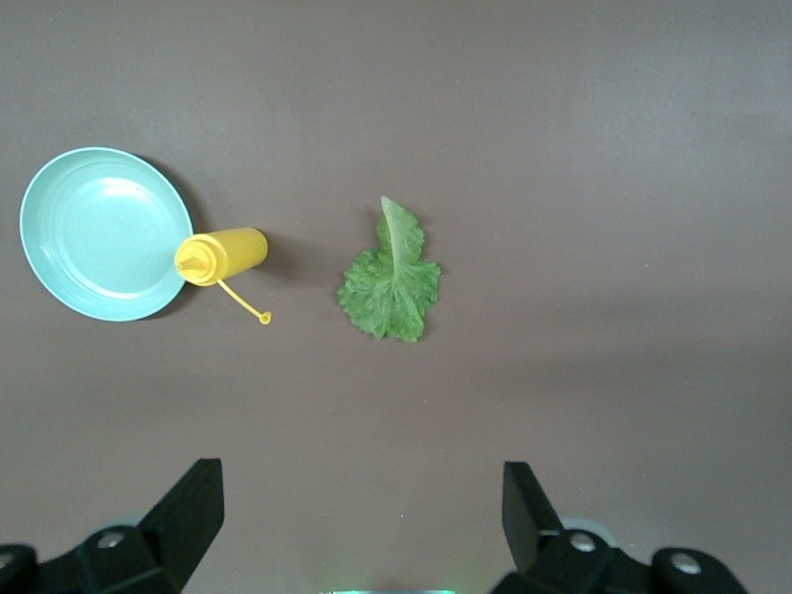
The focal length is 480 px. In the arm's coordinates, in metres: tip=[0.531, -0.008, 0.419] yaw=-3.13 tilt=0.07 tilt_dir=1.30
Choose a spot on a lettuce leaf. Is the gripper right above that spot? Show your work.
Lettuce leaf: pixel (389, 291)
Where the gripper would land: (392, 287)
Gap right in the image ≈ -0.004 m
Gap up in the image ≈ -0.005 m
Image right, in the arm's axes = (cos(yaw), sin(yaw)) = (cos(-3.13), sin(-3.13)) = (-1.000, -0.012)
Image up, in the arm's axes = (-sin(yaw), cos(yaw)) = (0.012, -1.000)
Move = gap right × image right + gap up × image up = -0.004 × (-1.000, -0.012) + (-0.005) × (0.012, -1.000) = (0.004, 0.005) m
New position = tip + move = (0.531, -0.008) + (0.004, 0.005) = (0.535, -0.003) m
Distance to move = √(0.004² + 0.005²) = 0.006 m
Lined up (within 0.02 m)? 0.006 < 0.02, so yes
